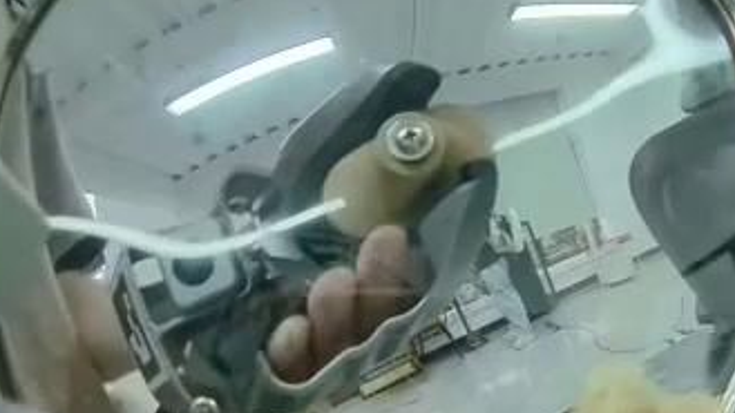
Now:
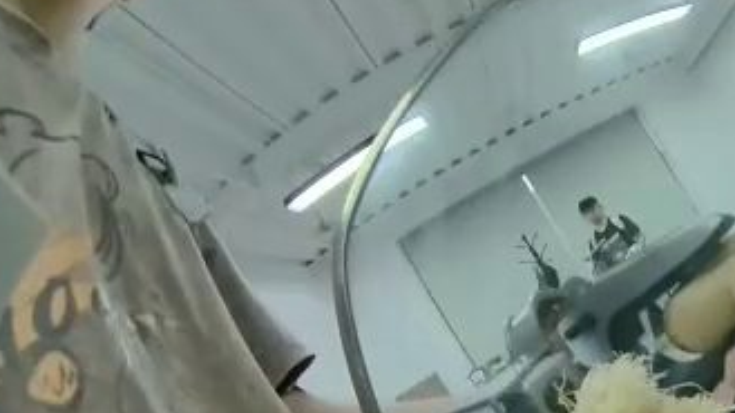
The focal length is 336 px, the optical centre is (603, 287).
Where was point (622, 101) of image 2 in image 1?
[545, 81]
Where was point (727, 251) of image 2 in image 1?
moved
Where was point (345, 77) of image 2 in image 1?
out of view
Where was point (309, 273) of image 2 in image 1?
[175, 189]
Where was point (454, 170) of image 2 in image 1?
hidden
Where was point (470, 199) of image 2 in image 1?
hidden
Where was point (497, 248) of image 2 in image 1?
hidden
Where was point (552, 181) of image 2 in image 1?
hidden
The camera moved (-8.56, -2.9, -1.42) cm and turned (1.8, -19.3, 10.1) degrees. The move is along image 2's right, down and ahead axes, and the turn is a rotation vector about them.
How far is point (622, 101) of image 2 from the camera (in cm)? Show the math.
In image 1: (545, 81)
Lens distortion: too large to triangulate
Depth ≈ 417.3 cm
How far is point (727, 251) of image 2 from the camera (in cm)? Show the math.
In image 1: it moved, so can't triangulate
Depth ≈ 15.3 cm
